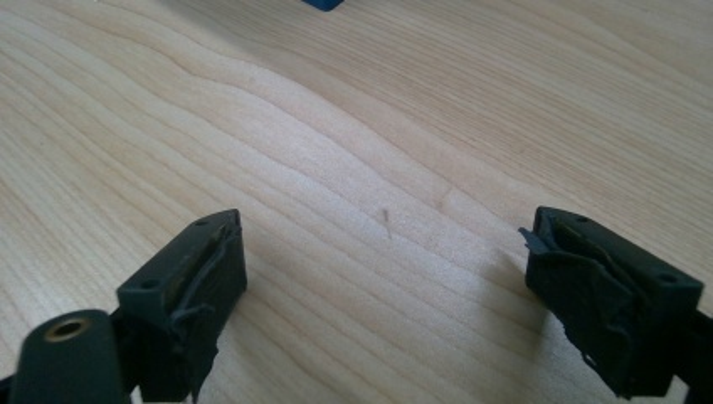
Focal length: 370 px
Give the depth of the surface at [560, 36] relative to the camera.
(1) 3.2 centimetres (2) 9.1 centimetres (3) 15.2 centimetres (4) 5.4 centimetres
(3) 15.2 centimetres

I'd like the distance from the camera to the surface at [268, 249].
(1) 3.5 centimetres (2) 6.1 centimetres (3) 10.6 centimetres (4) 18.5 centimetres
(3) 10.6 centimetres

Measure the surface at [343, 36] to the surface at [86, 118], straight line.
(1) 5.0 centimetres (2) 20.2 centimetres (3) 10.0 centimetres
(3) 10.0 centimetres

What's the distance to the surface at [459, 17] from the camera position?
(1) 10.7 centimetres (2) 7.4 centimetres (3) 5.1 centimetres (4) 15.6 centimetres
(4) 15.6 centimetres

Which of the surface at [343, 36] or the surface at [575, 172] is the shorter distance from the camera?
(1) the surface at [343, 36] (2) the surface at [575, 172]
(2) the surface at [575, 172]

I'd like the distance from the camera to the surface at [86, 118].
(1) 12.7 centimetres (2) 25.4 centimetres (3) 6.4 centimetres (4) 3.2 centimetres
(1) 12.7 centimetres

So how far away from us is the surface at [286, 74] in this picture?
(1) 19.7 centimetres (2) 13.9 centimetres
(2) 13.9 centimetres

